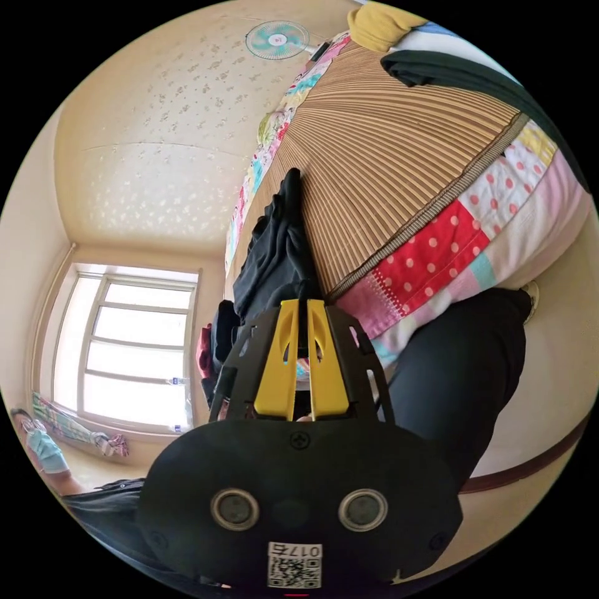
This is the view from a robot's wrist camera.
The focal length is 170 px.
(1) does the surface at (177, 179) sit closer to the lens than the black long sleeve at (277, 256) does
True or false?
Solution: false
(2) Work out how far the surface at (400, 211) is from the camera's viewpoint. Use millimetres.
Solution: 163 millimetres
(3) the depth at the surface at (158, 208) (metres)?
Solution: 1.429 metres
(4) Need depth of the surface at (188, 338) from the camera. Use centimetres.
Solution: 182.3 centimetres
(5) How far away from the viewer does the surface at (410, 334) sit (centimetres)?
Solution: 17.1 centimetres
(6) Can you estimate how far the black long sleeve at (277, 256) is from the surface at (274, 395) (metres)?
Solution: 0.336 metres
